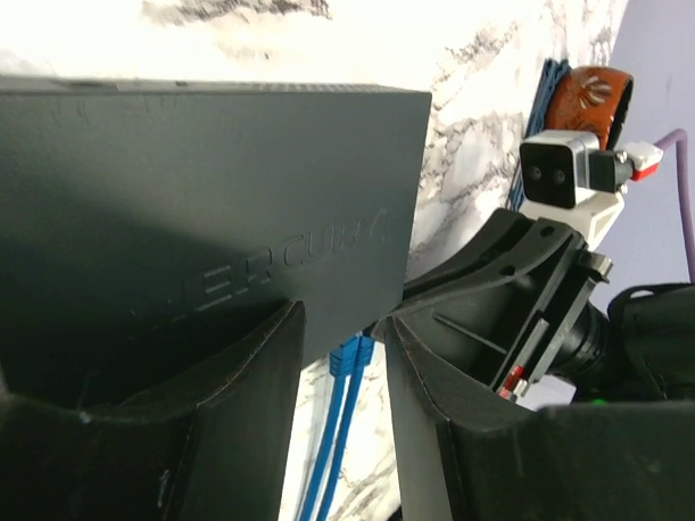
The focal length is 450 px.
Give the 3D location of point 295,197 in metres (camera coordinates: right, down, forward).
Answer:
(-0.016, -0.019, 0.134)

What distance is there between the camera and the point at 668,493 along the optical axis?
0.032 metres

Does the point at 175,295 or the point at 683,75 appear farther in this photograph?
the point at 683,75

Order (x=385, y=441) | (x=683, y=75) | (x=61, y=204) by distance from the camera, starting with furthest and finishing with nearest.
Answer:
(x=683, y=75) > (x=385, y=441) > (x=61, y=204)

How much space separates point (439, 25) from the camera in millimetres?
217

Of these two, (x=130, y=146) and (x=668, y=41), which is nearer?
(x=130, y=146)

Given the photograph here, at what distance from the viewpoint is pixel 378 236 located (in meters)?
0.180

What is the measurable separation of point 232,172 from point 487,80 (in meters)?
0.225

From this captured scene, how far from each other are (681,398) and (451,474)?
0.933 feet

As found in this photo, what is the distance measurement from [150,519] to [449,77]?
24.3 cm

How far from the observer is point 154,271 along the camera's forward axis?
0.337 ft

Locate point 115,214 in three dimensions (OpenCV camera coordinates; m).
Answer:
(-0.048, -0.009, 0.092)

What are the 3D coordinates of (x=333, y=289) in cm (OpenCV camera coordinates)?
(-0.5, 1.1, 16.7)

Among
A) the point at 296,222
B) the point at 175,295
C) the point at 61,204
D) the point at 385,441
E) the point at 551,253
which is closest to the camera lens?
the point at 61,204

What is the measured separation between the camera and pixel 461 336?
0.779 ft

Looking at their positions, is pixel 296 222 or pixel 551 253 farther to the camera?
pixel 551 253

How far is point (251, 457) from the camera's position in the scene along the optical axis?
9.0 centimetres

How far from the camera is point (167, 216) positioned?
0.101 meters

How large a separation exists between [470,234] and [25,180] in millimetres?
307

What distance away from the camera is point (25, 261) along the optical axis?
81 mm

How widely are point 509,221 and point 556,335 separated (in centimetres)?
7.1

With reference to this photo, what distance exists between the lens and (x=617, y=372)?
11.55 inches
